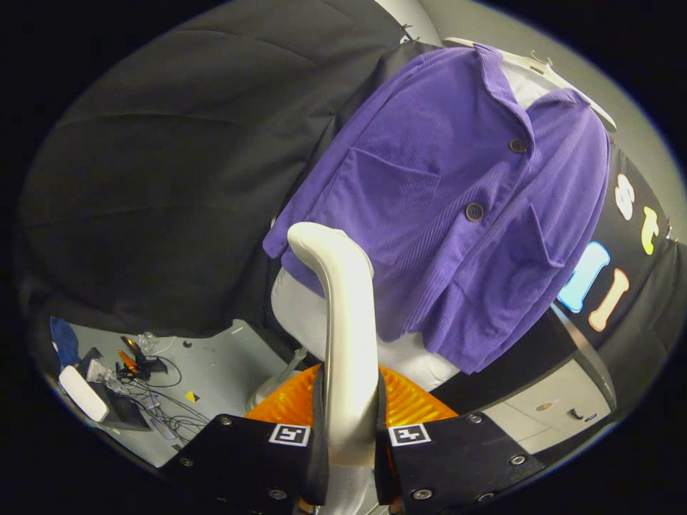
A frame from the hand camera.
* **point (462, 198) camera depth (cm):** 21.1
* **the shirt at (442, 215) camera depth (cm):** 22.2
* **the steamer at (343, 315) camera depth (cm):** 12.6
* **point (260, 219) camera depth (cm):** 83.2
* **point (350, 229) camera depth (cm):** 27.4
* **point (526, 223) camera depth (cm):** 18.7
